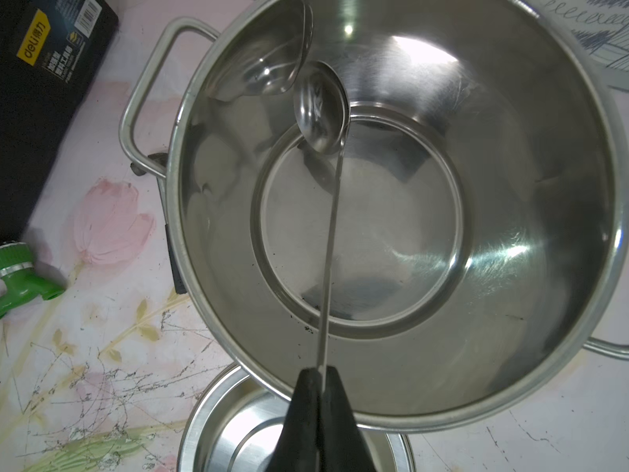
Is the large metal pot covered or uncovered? Uncovered
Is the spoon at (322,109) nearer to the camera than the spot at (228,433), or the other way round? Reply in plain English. The nearer to the camera, of the spot at (228,433) and the spoon at (322,109), is the spoon.
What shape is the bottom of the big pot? The bottom of the big pot is round.
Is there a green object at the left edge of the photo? Yes, part of a green object is visible at the left edge.
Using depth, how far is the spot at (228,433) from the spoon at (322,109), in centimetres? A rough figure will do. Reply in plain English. The Euclidean distance from the spot at (228,433) to the spoon at (322,109) measures 33 centimetres.
